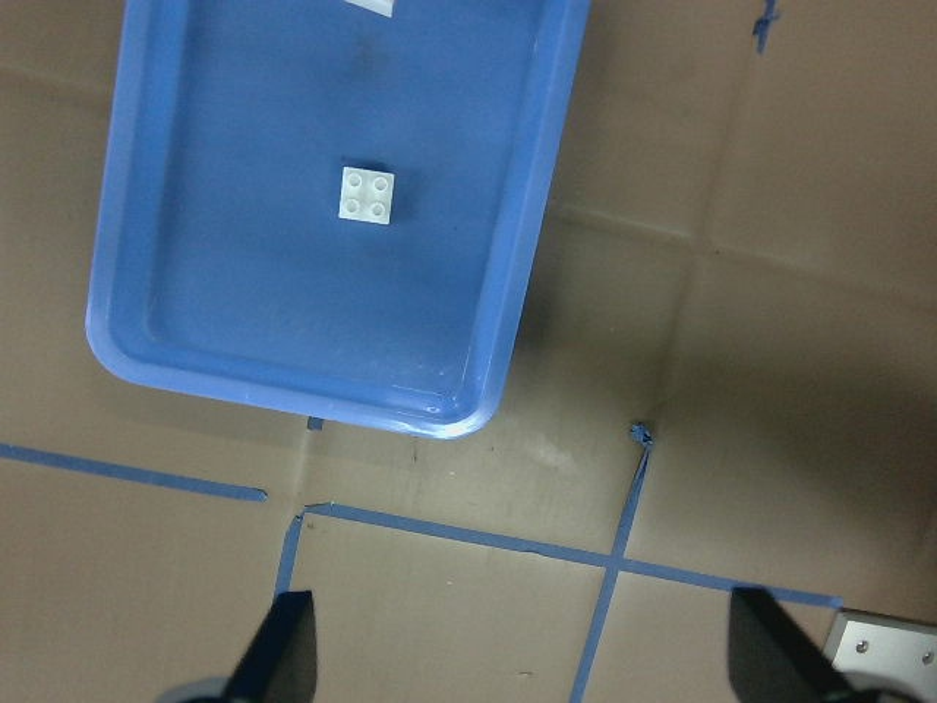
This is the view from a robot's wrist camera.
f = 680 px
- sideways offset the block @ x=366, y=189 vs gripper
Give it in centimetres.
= left by 8.1
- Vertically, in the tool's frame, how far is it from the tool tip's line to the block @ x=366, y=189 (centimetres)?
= up by 13.0
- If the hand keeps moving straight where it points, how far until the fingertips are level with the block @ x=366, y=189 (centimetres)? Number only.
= 28.1
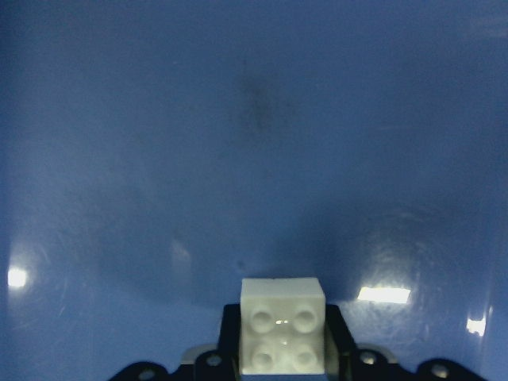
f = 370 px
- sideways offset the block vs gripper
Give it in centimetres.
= left by 0.2
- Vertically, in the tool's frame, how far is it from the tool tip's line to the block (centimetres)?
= up by 1.4
